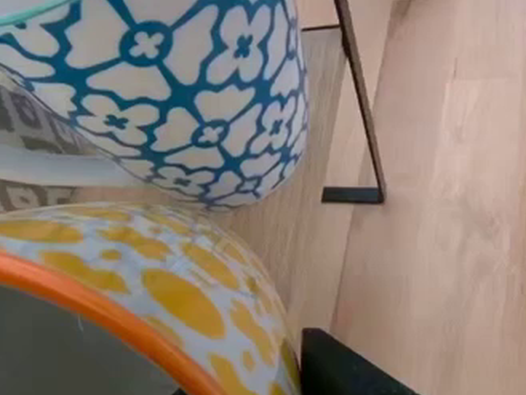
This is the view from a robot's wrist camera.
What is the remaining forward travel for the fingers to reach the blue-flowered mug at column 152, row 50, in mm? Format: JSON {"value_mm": 27}
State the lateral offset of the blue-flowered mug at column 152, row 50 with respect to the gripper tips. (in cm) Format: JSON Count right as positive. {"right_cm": -2.8}
